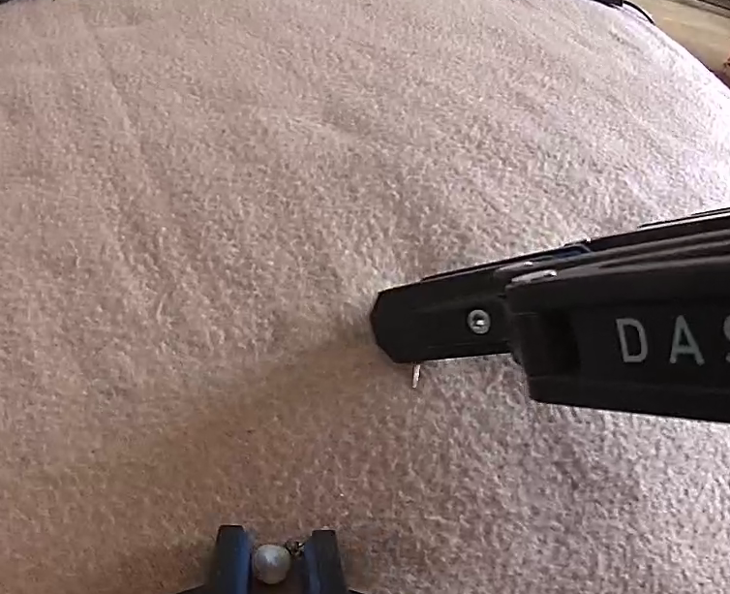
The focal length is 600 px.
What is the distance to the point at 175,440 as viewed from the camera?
0.12m

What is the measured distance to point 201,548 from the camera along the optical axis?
0.11 m

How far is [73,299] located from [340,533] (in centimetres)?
9.0

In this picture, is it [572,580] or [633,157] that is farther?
[633,157]

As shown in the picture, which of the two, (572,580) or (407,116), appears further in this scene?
(407,116)

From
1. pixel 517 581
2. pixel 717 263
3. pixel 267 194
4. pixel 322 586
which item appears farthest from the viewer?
pixel 267 194

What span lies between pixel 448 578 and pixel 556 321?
6.6 centimetres

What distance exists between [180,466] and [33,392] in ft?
0.14

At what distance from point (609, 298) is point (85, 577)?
0.356ft

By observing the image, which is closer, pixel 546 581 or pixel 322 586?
pixel 322 586

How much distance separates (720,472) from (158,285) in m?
0.17

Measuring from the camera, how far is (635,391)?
0.253ft

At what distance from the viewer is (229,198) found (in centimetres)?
17.5

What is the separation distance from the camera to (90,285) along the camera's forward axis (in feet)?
0.48

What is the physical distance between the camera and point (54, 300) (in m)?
0.14

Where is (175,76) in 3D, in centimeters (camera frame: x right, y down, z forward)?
(-6.9, -8.8, 21.3)

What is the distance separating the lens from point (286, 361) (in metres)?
0.14

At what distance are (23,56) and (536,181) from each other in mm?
214

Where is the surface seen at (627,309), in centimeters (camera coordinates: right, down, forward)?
(3.6, 0.1, 7.6)

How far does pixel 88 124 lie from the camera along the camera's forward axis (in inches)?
7.36

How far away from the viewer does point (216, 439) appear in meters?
0.13

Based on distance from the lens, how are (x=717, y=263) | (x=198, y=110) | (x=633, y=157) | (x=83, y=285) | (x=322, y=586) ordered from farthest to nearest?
(x=633, y=157), (x=198, y=110), (x=83, y=285), (x=322, y=586), (x=717, y=263)

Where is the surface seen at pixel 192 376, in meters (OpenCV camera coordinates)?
(-0.041, 0.018, 0.136)
